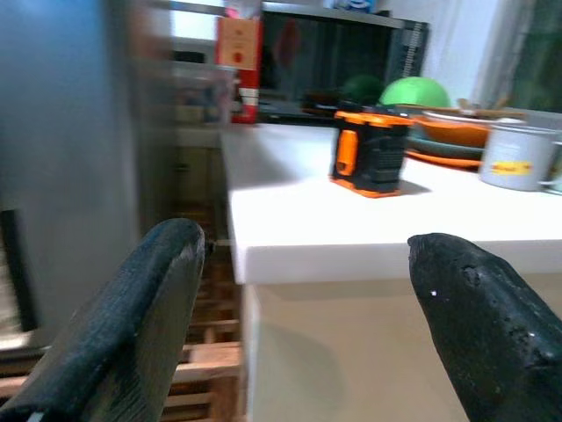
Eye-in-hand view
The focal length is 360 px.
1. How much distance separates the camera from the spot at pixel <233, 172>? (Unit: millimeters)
around 433 millimeters
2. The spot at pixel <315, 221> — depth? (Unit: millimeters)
around 308 millimeters
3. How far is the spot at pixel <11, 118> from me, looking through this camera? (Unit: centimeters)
around 21.9 centimeters
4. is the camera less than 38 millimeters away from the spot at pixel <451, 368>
nope
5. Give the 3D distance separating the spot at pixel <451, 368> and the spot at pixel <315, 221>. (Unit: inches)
around 9.0 inches
